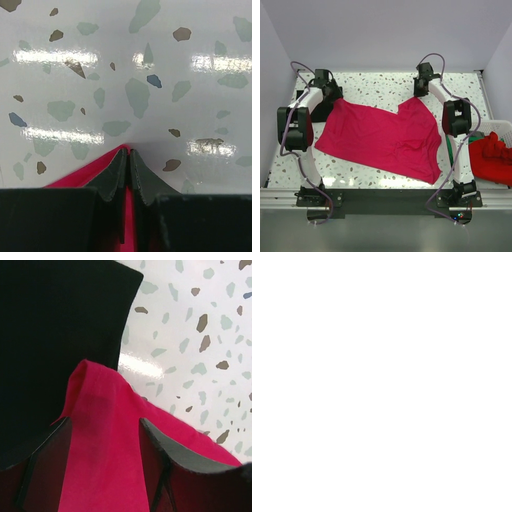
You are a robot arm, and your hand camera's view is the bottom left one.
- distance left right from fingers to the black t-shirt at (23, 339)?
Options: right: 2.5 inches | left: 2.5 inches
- left: 2.5 inches
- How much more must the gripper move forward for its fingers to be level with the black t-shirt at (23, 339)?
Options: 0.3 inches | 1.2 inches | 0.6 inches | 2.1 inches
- 2.1 inches
